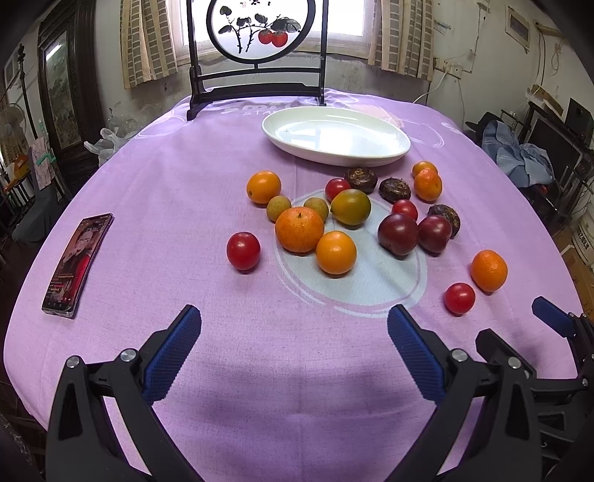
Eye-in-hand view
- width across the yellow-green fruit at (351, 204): 3.8 centimetres.
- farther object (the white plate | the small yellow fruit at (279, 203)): The white plate.
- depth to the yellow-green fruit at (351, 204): 21.9 centimetres.
